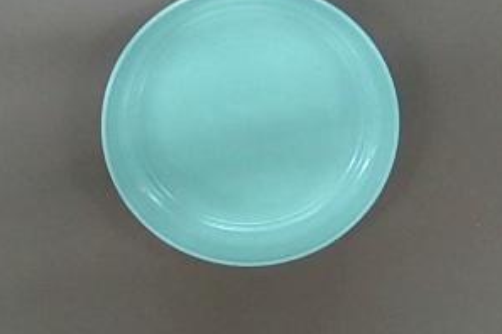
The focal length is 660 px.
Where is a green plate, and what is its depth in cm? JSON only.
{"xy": [251, 108], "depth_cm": 45.1}
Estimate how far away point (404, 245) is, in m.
0.489
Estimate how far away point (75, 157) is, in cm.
46.5
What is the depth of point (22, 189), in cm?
47.1
